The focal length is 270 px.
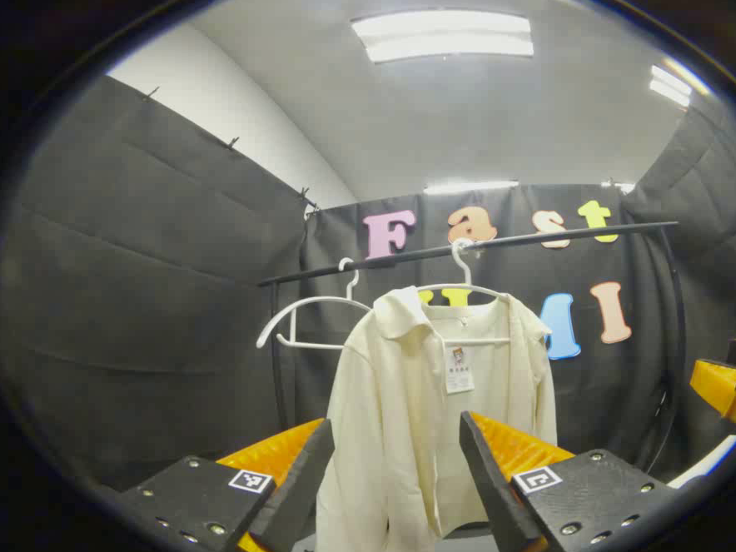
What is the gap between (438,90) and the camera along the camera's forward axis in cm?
188.6

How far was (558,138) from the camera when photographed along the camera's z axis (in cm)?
185.1

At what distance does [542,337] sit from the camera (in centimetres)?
43.4

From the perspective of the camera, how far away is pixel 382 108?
7.397 ft

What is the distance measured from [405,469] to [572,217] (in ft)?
4.44

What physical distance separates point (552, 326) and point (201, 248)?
4.775 feet

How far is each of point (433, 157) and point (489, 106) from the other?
3.403 feet

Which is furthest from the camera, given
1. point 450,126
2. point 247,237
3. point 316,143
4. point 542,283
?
point 316,143

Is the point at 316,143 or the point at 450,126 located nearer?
the point at 450,126

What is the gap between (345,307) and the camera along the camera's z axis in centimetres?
118.5

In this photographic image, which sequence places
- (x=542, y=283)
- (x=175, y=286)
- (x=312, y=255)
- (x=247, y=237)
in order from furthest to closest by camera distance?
(x=312, y=255) → (x=247, y=237) → (x=542, y=283) → (x=175, y=286)

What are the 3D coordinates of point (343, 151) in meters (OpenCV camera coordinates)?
(-0.339, -1.757, 2.989)

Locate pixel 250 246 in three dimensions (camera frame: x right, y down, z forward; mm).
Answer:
(-564, -165, 1176)

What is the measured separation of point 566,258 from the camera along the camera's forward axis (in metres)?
0.94

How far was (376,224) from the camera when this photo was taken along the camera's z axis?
1.44 m

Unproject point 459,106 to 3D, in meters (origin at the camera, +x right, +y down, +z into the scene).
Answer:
(0.836, -1.926, 2.004)

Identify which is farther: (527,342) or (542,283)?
(542,283)

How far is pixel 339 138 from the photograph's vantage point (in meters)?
2.78

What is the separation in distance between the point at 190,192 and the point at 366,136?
2.39 m

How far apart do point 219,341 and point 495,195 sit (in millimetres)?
1504

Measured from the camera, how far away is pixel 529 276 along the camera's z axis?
0.99 meters

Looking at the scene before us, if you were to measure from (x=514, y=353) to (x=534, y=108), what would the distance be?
2.68m

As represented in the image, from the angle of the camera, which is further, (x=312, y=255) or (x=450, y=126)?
(x=450, y=126)
